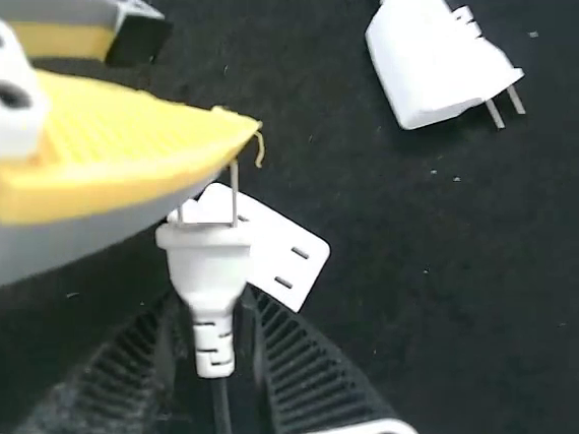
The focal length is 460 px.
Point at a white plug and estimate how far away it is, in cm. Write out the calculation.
Location: (438, 68)
Opposite edges: (374, 64), (511, 63)
Size in pixels = sqrt((511 - 374)^2 + (64 - 63)^2) = 137 px
Physical size: about 5.2 cm
Depth = focal length * physical size / size in pixels = 460 * 5.2 / 137 = 17.5 cm
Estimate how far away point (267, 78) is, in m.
0.184
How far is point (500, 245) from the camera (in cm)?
18.4
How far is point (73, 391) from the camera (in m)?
0.086
